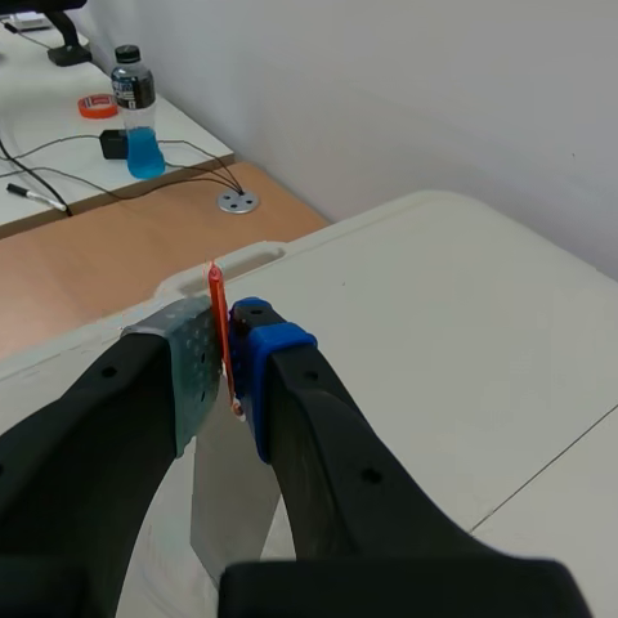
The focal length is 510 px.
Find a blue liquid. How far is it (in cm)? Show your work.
Location: (144, 157)
Opposite edges: (146, 128), (146, 178)
Size in pixels = 178 - 128 = 50 px
Actual size ≈ 9.0 cm
Distance = focal length × actual size / size in pixels = 510 × 9.0 / 50 = 91.8 cm
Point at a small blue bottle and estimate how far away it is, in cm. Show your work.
Location: (133, 83)
Opposite edges: (126, 45), (151, 176)
Size in pixels = √((151 - 126)² + (176 - 45)²) = 133 px
Actual size ≈ 22.6 cm
Distance = focal length × actual size / size in pixels = 510 × 22.6 / 133 = 86.7 cm
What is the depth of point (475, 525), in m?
0.291
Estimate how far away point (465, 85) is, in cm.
56.4
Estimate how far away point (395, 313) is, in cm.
41.3
